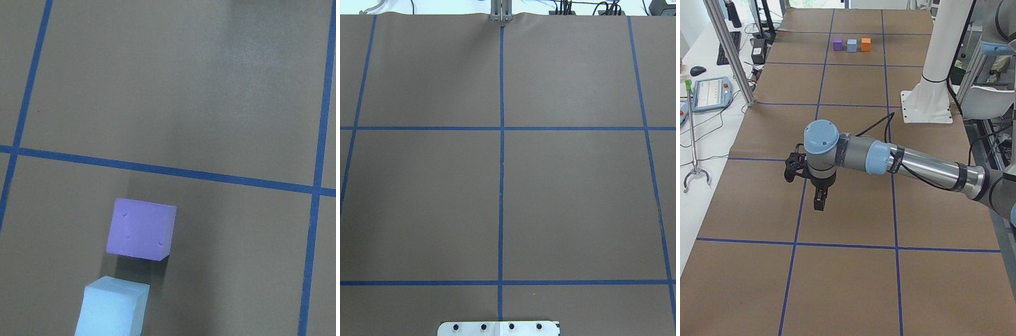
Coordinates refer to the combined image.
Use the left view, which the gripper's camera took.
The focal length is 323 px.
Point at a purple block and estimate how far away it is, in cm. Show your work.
Location: (141, 229)
Edge pixels: (136, 257), (146, 202)
Size in the image = √((146 − 136)² + (257 − 202)²) = 56 px
Physical size ≈ 6.1 cm
Depth = focal length × physical size ÷ size in the image = 323 × 6.1 ÷ 56 = 35.2 cm
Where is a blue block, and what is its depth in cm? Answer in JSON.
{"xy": [113, 316], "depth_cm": 33.9}
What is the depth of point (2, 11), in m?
0.459
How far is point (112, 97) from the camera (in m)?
0.436
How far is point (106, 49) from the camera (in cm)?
44.6
